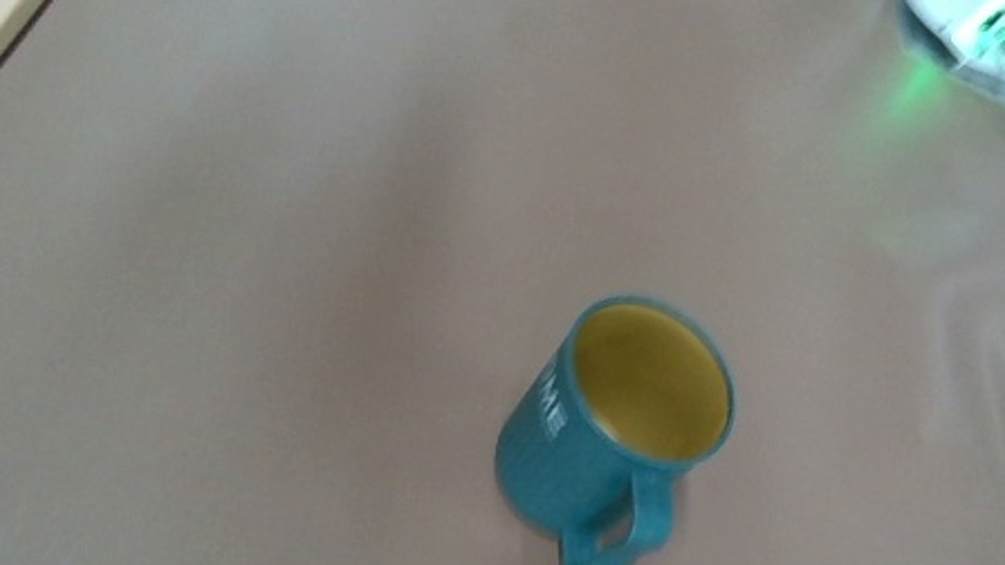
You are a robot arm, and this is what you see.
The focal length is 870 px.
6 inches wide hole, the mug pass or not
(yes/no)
yes
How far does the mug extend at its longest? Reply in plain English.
The true length of the mug, not its pixel size, is 4.6 inches.
